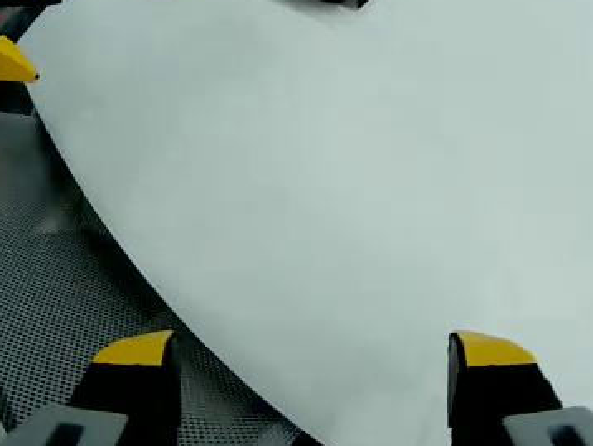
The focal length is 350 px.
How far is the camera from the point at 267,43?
27.5 centimetres

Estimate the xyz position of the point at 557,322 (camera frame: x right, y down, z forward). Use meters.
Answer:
(0.168, 0.073, 0.178)

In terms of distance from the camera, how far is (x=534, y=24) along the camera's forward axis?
0.229 meters

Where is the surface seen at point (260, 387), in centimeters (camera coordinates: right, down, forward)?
(-2.4, 10.6, 20.9)

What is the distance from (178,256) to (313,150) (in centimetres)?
12.3

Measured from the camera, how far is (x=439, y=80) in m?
0.234

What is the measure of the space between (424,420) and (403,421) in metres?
0.013

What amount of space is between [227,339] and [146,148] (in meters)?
0.167

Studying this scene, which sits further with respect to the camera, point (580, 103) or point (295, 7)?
point (295, 7)

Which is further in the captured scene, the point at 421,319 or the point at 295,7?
the point at 295,7

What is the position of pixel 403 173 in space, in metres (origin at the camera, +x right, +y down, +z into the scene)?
(0.071, -0.032, 0.224)

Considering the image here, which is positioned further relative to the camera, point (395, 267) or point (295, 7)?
point (295, 7)

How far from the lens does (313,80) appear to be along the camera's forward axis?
0.838 ft

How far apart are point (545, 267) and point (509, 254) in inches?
1.17

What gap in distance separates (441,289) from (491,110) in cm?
13.6

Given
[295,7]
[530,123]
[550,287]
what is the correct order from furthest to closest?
[295,7] > [530,123] > [550,287]

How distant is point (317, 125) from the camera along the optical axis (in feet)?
0.805

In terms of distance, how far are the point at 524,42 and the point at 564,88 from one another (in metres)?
0.056

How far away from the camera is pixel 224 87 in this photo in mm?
271

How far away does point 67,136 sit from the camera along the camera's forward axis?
302 mm

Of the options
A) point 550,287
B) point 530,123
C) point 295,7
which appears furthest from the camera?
point 295,7

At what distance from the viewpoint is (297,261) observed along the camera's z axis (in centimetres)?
22.5

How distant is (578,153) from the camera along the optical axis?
0.198 meters
